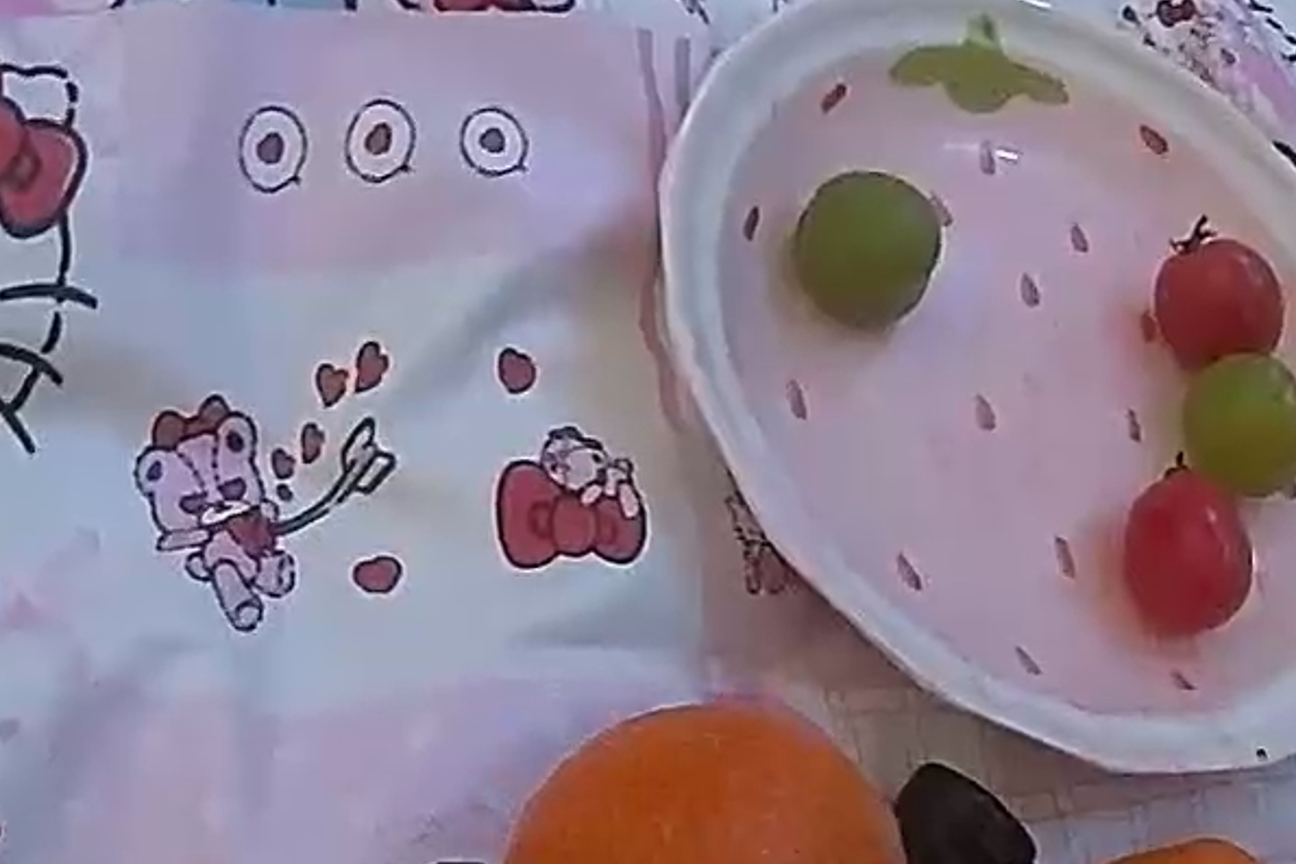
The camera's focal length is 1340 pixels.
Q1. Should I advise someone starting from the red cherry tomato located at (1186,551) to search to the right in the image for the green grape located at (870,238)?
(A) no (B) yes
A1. A

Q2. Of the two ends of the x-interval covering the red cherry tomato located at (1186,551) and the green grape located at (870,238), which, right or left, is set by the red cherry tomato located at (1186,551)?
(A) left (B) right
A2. B

